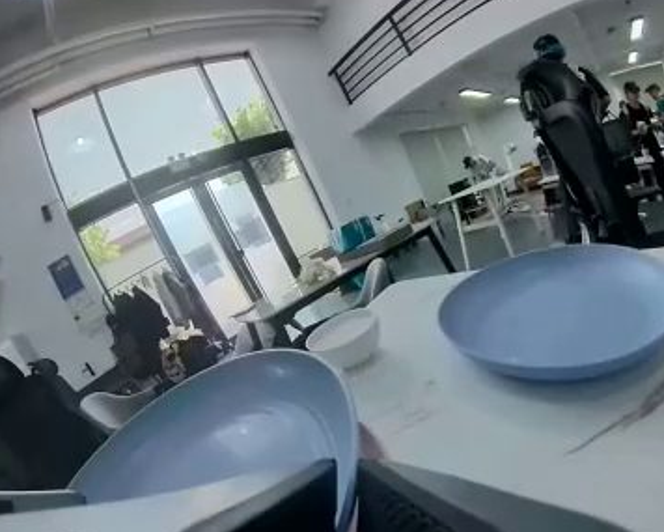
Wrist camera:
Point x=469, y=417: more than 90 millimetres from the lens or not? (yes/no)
yes
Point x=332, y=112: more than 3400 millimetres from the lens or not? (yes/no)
yes
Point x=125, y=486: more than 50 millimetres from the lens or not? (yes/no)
yes
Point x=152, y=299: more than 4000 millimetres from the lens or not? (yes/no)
no
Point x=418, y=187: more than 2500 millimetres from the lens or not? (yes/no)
yes
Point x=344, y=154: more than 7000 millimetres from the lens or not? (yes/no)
no
